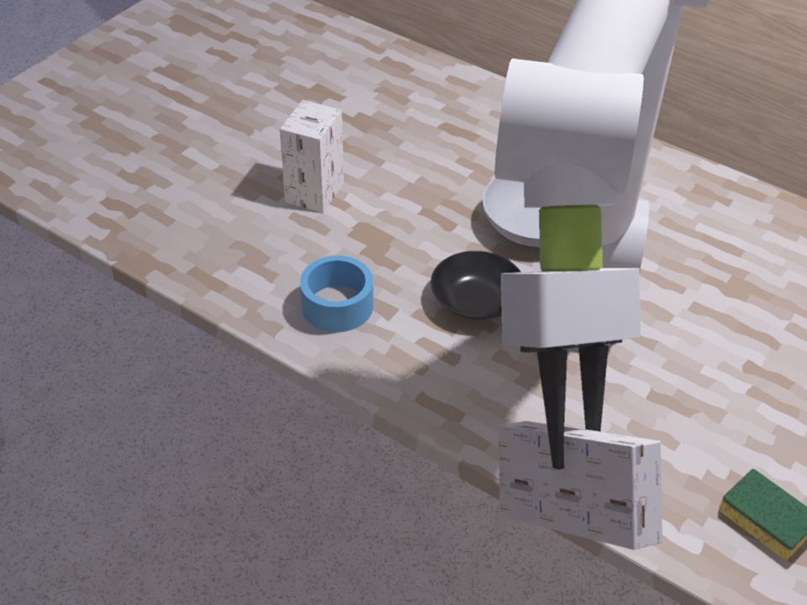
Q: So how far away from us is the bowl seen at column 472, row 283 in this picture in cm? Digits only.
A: 156
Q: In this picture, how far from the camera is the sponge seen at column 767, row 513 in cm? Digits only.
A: 128
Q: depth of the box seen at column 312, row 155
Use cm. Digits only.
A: 159
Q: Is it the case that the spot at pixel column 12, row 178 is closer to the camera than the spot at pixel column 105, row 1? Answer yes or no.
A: Yes.
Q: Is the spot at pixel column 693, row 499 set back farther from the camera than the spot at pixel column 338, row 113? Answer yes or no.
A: No.
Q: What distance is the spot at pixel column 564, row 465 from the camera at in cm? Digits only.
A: 102
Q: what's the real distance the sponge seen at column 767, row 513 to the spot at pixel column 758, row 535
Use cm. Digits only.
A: 3
